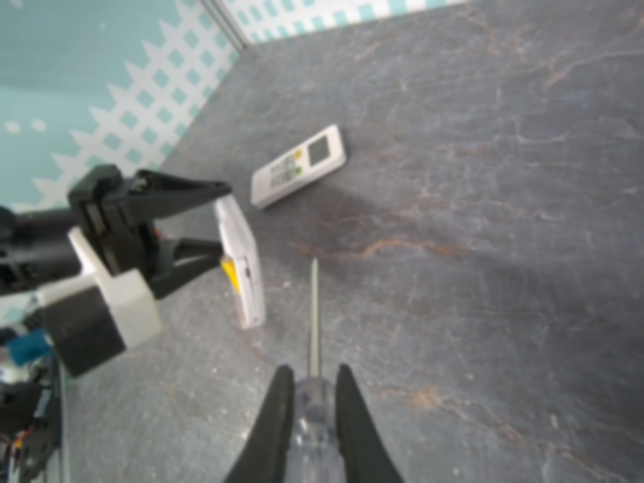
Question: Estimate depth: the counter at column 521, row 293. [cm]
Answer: 18.0 cm

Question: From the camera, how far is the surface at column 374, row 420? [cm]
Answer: 19.3 cm

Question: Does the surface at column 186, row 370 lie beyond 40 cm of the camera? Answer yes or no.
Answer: No

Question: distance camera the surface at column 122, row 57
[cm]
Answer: 57.1 cm

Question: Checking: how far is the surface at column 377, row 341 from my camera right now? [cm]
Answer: 21.3 cm

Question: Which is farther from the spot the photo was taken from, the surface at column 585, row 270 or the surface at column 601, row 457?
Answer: The surface at column 585, row 270

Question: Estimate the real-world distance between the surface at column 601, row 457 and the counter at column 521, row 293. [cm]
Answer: 7.8 cm

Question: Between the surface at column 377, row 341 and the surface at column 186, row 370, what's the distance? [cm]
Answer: 22.4 cm

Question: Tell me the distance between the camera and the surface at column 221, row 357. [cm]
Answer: 28.4 cm

